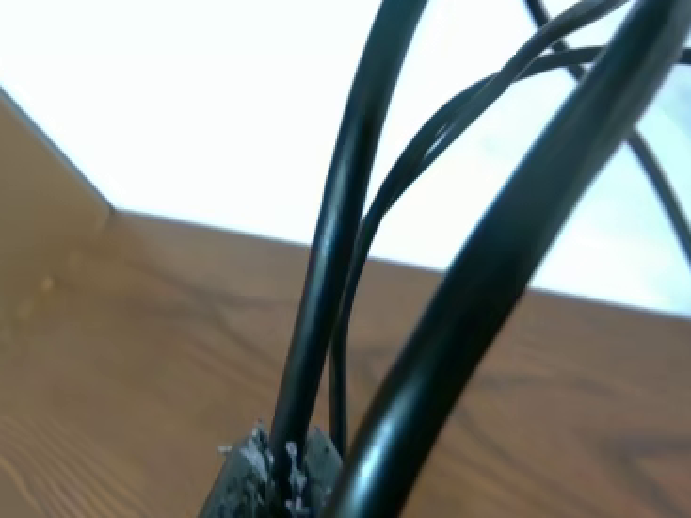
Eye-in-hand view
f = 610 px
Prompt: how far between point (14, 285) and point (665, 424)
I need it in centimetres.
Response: 74.8 centimeters

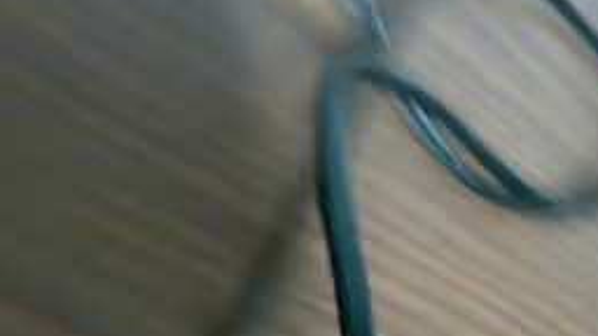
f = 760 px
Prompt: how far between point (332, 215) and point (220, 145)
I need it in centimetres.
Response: 3.1 centimeters

